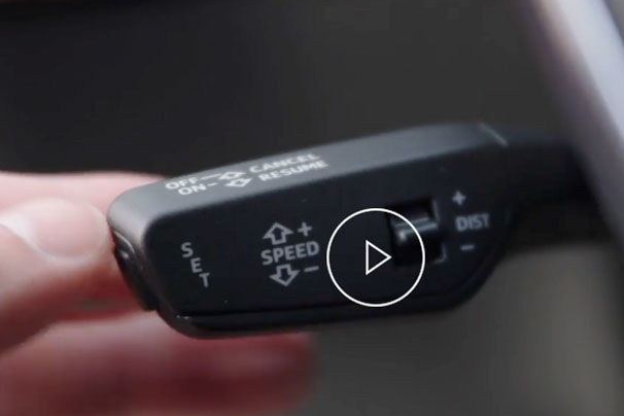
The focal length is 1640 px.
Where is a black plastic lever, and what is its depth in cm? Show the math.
Position in the image: (336, 227)
Edge pixels: (122, 268), (579, 177)
Size in the image = √((579 - 122)² + (268 - 177)²) = 466 px
Physical size ≈ 8.5 cm
Distance from the camera = focal length × physical size / size in the image = 1640 × 8.5 / 466 = 29.9 cm
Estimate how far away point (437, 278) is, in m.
0.308
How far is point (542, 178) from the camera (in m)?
0.317
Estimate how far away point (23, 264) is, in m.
0.304
